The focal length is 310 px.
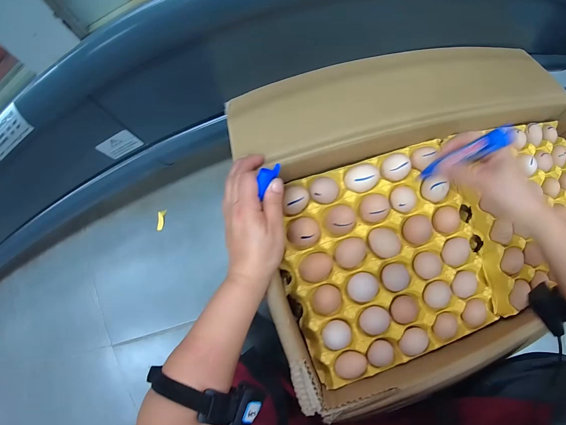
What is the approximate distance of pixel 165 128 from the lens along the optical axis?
18.82 inches

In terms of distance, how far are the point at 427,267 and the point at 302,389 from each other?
0.243m

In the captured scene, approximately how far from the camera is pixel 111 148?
455mm

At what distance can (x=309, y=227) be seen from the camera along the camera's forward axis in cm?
42.0

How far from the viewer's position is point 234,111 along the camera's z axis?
44.3 cm

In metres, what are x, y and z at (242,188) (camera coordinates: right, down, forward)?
(-0.043, -0.025, 0.328)

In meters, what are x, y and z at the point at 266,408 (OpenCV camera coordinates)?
(-0.033, 0.286, 0.394)

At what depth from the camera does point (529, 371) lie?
0.888ft

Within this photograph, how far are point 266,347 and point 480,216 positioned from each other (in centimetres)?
37.9

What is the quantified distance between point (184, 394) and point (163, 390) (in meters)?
0.023

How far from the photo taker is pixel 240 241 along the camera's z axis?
0.315 metres

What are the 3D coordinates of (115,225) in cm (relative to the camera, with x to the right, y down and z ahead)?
(-47.6, 2.5, 79.0)

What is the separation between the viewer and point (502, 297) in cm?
37.8

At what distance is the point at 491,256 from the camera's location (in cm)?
39.7

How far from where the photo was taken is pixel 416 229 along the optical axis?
0.416m
